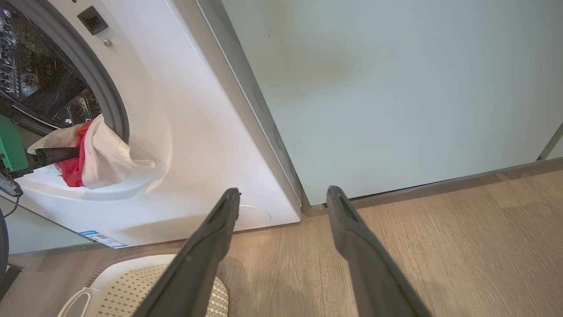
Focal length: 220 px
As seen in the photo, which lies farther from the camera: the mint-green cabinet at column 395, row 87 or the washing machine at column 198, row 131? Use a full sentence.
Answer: Of the pair the mint-green cabinet at column 395, row 87 and the washing machine at column 198, row 131, the one farther out is the washing machine.
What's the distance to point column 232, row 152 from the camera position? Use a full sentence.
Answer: The camera sees point column 232, row 152 at a depth of 13 in.
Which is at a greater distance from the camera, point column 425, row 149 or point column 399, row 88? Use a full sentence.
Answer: Depth comparison of point column 425, row 149 and point column 399, row 88: the farther is point column 425, row 149.
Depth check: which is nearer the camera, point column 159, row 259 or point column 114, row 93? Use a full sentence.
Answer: Weighing point column 159, row 259 against point column 114, row 93 for camera distance, the nearer is point column 114, row 93.
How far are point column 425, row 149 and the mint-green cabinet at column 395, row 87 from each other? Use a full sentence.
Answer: Between point column 425, row 149 and the mint-green cabinet at column 395, row 87, the distance is 5 in.
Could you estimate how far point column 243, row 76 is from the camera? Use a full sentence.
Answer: In this image, the depth of point column 243, row 76 is roughly 10 in.
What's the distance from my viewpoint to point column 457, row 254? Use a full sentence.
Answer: Seen from the camera, point column 457, row 254 lies at a depth of 15 in.
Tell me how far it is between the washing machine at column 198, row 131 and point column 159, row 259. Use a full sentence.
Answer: The washing machine at column 198, row 131 and point column 159, row 259 are 12 in apart.
